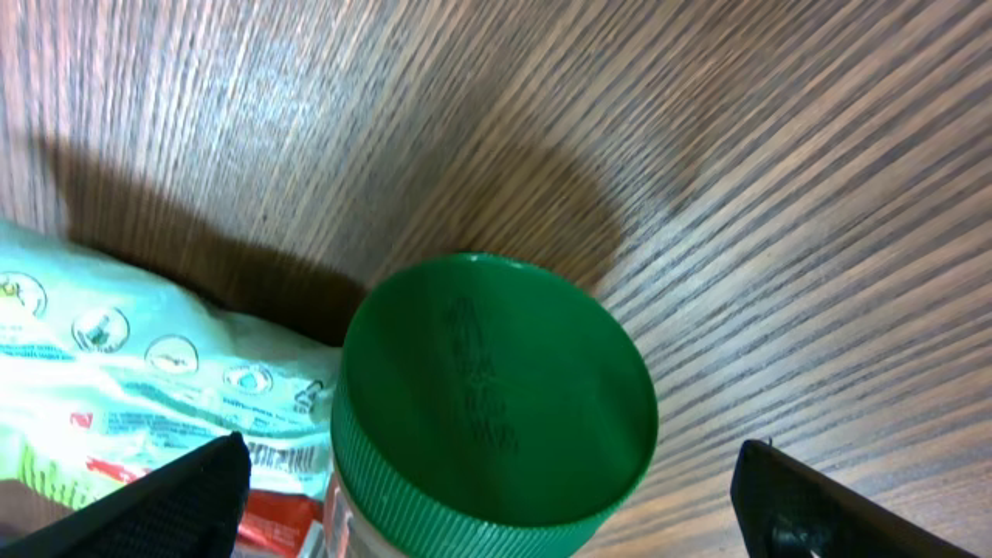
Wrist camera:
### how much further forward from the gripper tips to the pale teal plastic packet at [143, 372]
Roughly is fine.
approximately 4 cm

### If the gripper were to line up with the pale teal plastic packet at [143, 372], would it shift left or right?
left

